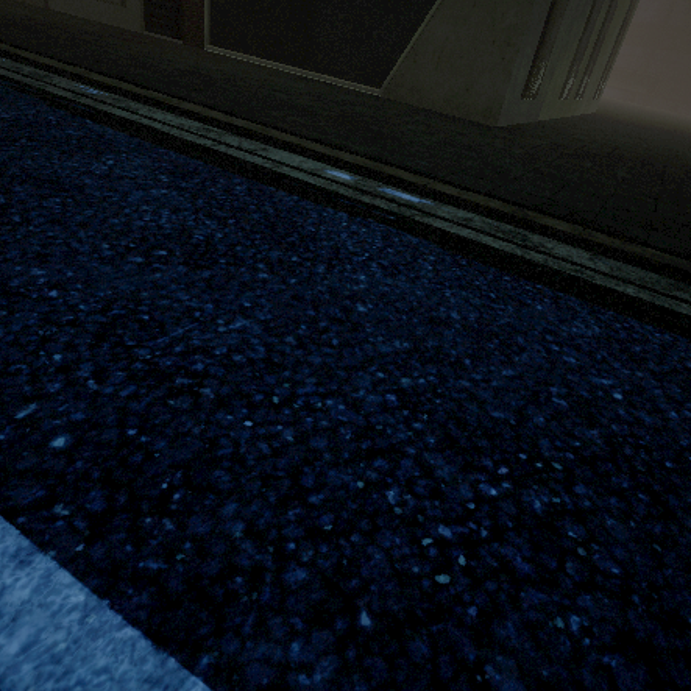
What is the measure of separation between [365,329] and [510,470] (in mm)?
789

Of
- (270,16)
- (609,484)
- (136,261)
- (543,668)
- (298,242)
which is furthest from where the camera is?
(270,16)

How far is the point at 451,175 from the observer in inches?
173

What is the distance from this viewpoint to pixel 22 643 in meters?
0.84

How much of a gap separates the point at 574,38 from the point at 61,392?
40.4 ft

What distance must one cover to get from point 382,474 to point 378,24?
9.30 metres

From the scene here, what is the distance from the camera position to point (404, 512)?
120cm

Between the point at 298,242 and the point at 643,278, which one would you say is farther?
the point at 643,278

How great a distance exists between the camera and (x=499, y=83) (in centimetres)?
793

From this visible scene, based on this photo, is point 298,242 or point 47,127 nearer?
point 298,242

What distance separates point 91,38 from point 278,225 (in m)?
8.20

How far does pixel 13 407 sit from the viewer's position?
129cm

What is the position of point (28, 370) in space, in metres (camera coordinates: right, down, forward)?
(-0.89, 0.07, 1.43)

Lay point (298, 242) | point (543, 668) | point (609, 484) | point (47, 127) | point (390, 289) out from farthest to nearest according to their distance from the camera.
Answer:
point (47, 127), point (298, 242), point (390, 289), point (609, 484), point (543, 668)

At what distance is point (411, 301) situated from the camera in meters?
2.22

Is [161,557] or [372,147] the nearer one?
[161,557]

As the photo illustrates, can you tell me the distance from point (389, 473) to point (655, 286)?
99.3 inches

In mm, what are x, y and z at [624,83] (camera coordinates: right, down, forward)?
(22319, -20848, 40151)

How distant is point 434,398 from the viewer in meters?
1.63

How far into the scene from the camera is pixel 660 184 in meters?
6.09

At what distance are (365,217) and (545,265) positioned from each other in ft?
3.67

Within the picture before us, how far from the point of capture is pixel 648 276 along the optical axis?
3.10 metres

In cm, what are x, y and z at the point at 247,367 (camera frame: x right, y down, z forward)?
(-31, 7, 161)
